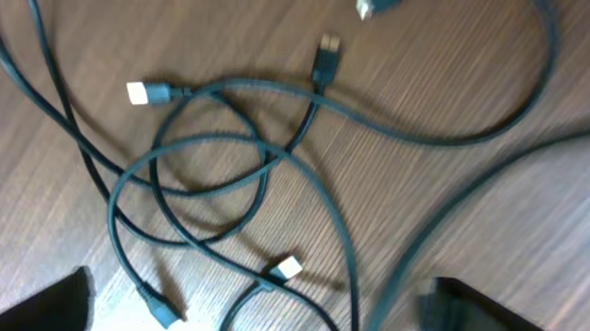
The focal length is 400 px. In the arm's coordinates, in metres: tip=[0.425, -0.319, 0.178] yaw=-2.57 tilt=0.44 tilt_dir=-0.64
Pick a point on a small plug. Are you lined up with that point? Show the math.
Small plug: pixel (328, 53)
Spot straight below the gripper: (311, 197)
Offset right in the picture ≈ 0.011 m
Offset up in the picture ≈ 0.096 m
Picture right, in the arm's axes = (cos(yaw), sin(yaw)) = (cos(-2.57), sin(-2.57)) = (-0.841, -0.541)
Picture up, in the arm's axes = (-sin(yaw), cos(yaw)) = (0.541, -0.841)
Move = offset right × picture right + offset up × picture up = 0.011 × (-0.841, -0.541) + 0.096 × (0.541, -0.841) = (0.043, -0.087) m
Goal = tip + move = (0.425, -0.319) + (0.043, -0.087) = (0.468, -0.406) m
Distance to move = √(0.043² + (-0.087)²) = 0.097 m
Lined up (within 0.02 m)? 0.097 ≥ 0.02, so no
